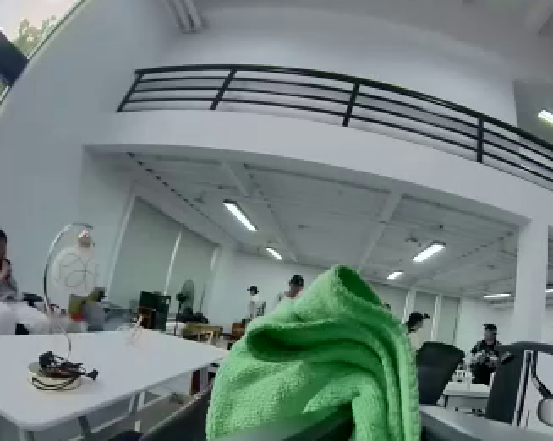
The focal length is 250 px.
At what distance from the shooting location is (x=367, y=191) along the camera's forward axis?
3.167m

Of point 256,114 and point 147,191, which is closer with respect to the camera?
point 256,114

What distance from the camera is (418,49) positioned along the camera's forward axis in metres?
3.190

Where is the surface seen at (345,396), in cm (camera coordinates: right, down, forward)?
(2.4, 6.9, 8.3)

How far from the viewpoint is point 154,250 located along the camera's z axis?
5171 millimetres

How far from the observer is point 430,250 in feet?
11.565

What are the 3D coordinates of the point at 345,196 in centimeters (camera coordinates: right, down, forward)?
(92.8, -34.8, 349.8)

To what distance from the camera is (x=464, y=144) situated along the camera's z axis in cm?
244.1

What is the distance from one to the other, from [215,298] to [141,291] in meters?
2.164

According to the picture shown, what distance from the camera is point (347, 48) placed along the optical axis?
338.3 cm

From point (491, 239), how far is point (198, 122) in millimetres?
4302

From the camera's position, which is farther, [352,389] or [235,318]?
[235,318]

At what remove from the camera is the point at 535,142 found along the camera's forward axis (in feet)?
7.417

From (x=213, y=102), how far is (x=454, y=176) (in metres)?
2.846

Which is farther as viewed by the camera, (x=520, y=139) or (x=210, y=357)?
(x=520, y=139)

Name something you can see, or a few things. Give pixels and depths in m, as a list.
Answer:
- cloth (328,367): 0.093 m

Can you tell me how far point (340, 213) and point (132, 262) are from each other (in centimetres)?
367.9

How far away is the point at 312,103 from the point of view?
297.8 cm
